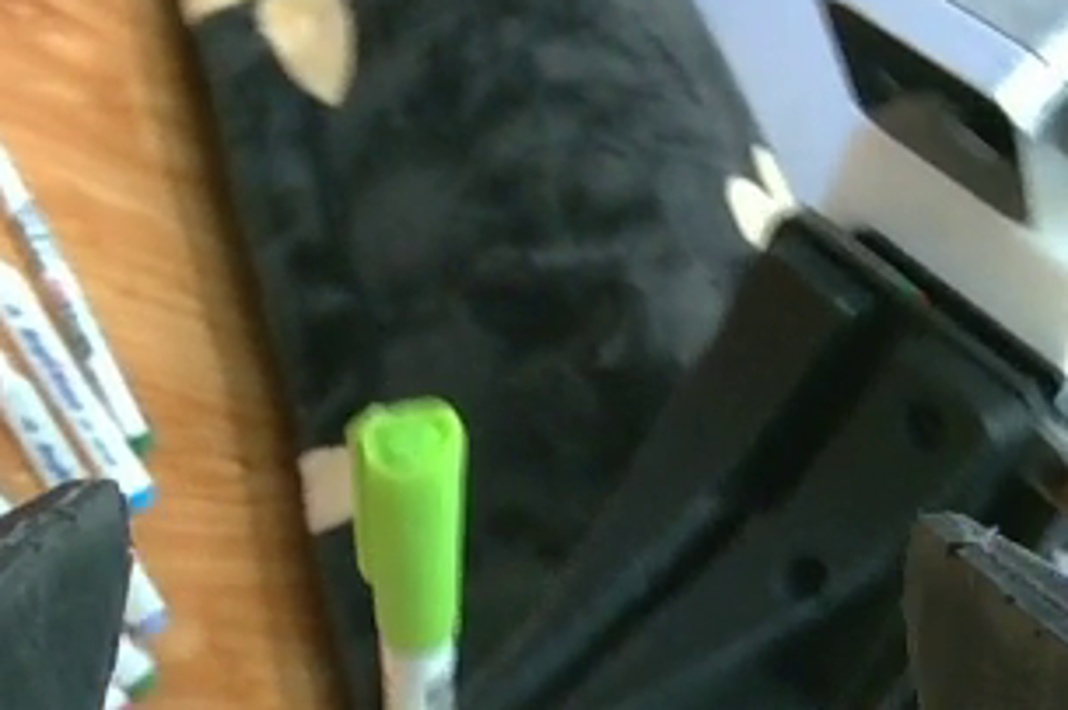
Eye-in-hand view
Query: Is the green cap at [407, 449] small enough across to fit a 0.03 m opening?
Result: yes
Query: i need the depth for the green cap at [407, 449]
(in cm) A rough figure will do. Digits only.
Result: 16
